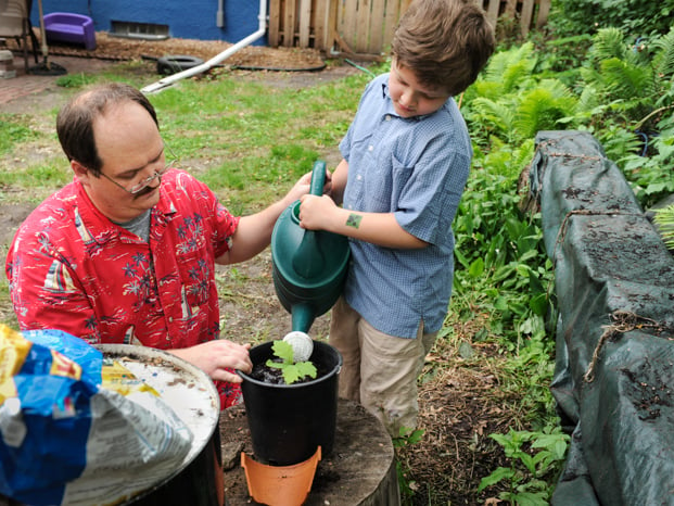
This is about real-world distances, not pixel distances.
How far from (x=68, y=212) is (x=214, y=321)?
595 mm

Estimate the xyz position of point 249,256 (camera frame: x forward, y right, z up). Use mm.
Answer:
(1943, -282, -12)

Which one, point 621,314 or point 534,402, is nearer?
point 621,314

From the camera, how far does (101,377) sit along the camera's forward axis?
0.77 m

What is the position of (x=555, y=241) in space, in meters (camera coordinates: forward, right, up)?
(3.00, 1.07, 0.06)

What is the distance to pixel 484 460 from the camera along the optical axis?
2468 millimetres

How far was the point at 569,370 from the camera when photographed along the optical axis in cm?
245

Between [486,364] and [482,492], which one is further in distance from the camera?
[486,364]

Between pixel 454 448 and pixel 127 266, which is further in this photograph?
pixel 454 448

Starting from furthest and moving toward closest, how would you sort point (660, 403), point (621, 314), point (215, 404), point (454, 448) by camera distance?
point (454, 448), point (621, 314), point (660, 403), point (215, 404)

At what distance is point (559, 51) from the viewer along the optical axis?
728 centimetres

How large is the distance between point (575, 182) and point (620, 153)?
42.6 inches

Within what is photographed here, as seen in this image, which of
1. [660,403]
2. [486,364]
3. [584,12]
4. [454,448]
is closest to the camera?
[660,403]

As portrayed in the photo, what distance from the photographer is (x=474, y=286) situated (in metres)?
3.49

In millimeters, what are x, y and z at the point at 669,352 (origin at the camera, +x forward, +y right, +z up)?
(1730, 939, -281)

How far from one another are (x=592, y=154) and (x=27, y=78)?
7.51 meters

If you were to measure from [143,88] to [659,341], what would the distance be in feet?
23.7

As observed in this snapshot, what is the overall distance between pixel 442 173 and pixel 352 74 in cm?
767

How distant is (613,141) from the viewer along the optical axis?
4064mm

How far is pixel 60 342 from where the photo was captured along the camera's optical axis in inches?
31.6

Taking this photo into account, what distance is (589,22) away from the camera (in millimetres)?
7108

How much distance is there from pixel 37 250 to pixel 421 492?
1.63m

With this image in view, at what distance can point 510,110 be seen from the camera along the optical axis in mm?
5117
